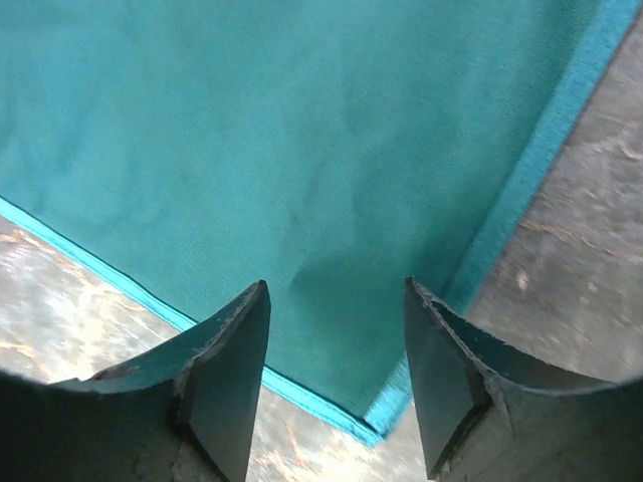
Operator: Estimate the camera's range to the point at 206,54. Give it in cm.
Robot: 16.1 centimetres
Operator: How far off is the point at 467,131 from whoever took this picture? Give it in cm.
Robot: 13.5 centimetres
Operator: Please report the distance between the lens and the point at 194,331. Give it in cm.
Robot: 10.0 centimetres
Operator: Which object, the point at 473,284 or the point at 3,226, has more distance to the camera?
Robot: the point at 3,226
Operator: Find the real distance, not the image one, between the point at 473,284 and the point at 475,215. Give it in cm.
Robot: 2.3 centimetres
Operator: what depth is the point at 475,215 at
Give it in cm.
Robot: 13.9 centimetres
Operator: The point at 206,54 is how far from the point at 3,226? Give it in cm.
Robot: 14.4 centimetres
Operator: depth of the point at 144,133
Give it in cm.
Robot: 17.8 centimetres
